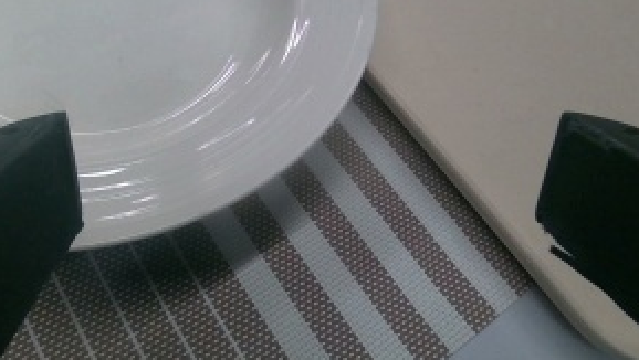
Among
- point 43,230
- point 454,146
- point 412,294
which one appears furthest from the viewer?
point 454,146

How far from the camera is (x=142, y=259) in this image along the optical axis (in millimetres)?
158

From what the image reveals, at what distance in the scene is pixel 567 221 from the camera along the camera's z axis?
0.09 metres

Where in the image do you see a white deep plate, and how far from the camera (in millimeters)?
[107, 51], 185 millimeters

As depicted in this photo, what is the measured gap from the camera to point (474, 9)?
23.3 cm

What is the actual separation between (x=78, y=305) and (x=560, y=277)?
0.16m

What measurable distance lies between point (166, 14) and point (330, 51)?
0.254ft

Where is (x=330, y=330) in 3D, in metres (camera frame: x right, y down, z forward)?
(0.003, 0.049, 0.159)

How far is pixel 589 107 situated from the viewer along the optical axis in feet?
0.71

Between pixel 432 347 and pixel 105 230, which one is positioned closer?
pixel 105 230

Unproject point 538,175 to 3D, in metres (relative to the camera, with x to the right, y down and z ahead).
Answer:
(0.086, -0.002, 0.198)

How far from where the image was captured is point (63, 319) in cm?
14.5

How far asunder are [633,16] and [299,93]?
0.614 feet

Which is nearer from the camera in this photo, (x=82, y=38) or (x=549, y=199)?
(x=549, y=199)

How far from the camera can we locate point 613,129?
0.274ft

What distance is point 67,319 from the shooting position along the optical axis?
0.477 feet

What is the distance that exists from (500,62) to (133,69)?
158mm

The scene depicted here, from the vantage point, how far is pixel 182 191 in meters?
0.14
